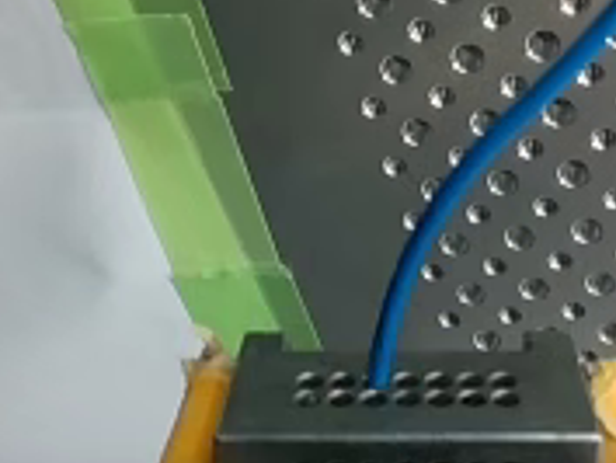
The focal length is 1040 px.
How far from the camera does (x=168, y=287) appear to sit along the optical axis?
36.4cm

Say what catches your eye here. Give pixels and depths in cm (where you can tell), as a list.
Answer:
- cable [575, 67]
- tape [151, 67]: 30.7 cm

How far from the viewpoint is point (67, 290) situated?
15.06 inches

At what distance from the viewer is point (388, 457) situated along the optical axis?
0.120 m

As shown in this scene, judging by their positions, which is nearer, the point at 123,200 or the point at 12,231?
the point at 123,200

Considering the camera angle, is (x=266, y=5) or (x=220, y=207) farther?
(x=220, y=207)

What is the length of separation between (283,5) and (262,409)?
17.5 centimetres

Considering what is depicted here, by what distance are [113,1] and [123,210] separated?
7.7cm

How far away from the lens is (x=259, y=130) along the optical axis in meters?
0.309

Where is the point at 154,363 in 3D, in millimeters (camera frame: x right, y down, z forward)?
(-57, 49, 393)

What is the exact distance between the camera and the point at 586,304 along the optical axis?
1.030 feet

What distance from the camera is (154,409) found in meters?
0.411

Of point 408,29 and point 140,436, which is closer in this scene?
point 408,29

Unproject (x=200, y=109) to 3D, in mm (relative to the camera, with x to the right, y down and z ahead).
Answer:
(-31, -36, 311)

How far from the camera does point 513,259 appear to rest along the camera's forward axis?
1.022ft

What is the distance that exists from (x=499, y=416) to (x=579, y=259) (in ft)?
0.633

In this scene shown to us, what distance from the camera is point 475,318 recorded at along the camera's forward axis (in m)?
0.331

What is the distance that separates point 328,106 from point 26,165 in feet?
0.368
